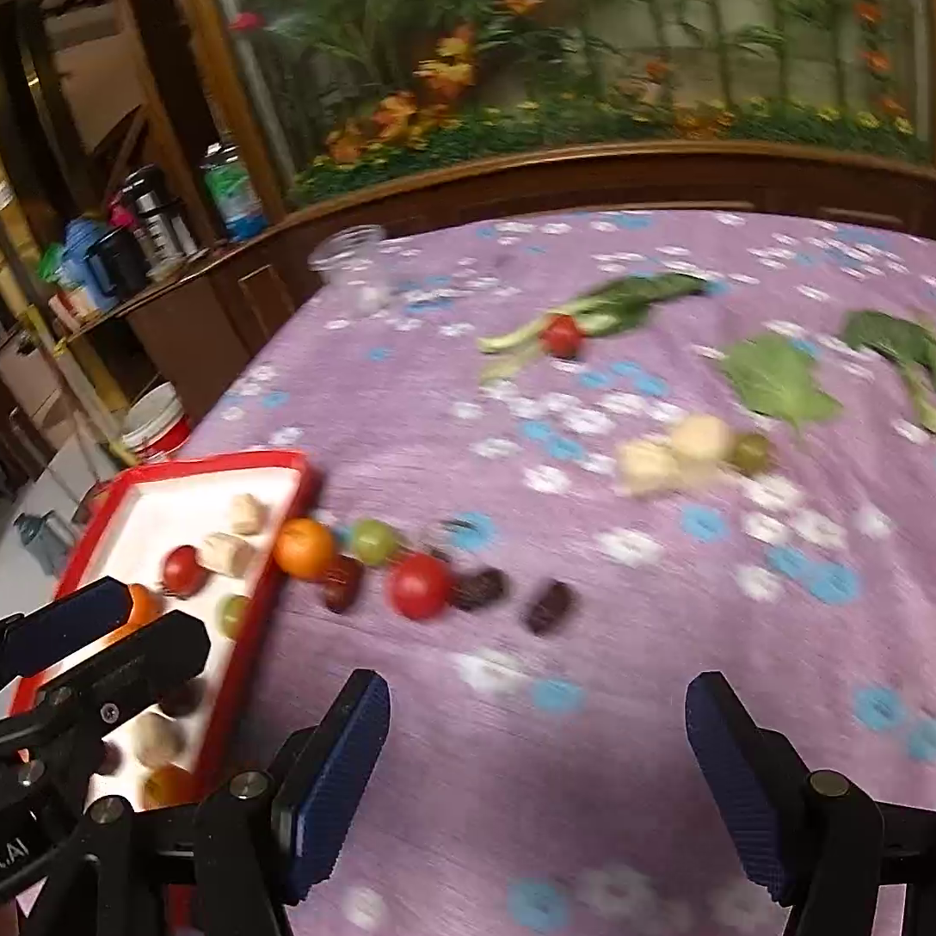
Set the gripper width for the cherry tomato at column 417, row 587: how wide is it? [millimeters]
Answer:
Maybe 30 millimeters.
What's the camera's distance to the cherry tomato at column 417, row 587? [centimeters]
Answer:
24.6 centimeters from the camera.
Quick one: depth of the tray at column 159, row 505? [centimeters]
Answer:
Depth: 35.4 centimeters.
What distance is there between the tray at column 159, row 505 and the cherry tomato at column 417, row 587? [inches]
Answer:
Around 11.0 inches, point to point.
